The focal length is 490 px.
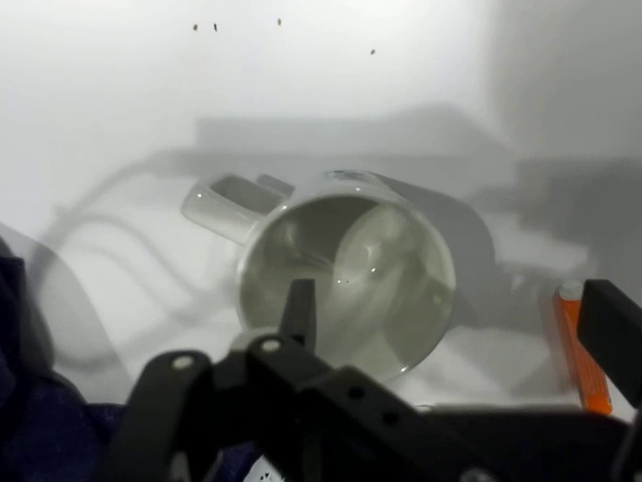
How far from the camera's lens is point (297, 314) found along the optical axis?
0.133 meters

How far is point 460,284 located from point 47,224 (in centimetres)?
24.7

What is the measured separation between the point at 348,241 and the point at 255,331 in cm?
9.1

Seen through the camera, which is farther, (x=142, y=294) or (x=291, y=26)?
(x=142, y=294)

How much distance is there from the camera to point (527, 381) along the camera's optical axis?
1.070 feet

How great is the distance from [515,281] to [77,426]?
0.288m

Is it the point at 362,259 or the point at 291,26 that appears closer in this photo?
the point at 291,26

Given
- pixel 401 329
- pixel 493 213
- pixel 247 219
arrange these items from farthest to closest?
pixel 493 213 > pixel 401 329 > pixel 247 219

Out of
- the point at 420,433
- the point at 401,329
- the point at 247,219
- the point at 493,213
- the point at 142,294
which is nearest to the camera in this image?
the point at 420,433

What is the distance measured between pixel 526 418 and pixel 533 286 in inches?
9.12

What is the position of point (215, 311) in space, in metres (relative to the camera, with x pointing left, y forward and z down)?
(0.065, 0.311, 0.044)

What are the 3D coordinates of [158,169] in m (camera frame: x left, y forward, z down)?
(0.090, 0.282, -0.040)

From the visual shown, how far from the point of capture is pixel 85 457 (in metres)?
0.315

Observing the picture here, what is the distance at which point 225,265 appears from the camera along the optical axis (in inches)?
11.85

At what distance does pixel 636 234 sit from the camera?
0.290 metres

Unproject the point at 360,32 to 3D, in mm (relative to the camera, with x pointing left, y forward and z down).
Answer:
(-21, 256, -109)

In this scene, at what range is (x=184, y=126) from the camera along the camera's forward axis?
0.274 m

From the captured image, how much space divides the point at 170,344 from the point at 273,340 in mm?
223

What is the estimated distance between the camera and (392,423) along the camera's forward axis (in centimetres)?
8.3

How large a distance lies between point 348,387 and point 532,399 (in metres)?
0.289

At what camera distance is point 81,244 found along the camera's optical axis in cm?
29.8

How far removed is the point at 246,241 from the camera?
0.200 m

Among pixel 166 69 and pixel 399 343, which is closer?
pixel 399 343
